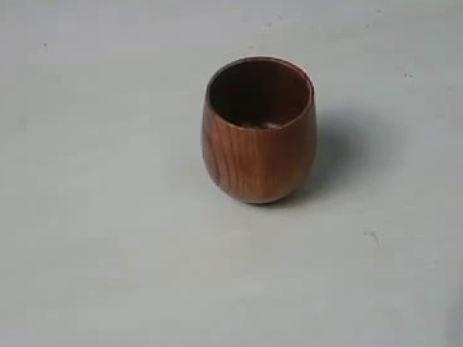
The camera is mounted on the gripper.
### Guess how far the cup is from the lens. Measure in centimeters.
36.1 centimeters

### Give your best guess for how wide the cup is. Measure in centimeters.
7.0 centimeters

